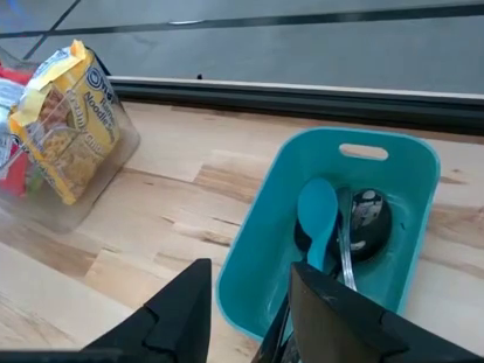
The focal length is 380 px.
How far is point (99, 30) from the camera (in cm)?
266.3
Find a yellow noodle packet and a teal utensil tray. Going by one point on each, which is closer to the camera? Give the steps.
Yellow noodle packet: at (64, 127), depth ~ 34.8 cm
Teal utensil tray: at (401, 174), depth ~ 26.6 cm
Comparison: 26.6 < 34.8
Closer to the camera: teal utensil tray
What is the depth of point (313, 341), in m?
0.084
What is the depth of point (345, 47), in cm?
166.5
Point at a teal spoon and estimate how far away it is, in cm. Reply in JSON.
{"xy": [318, 200], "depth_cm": 28.7}
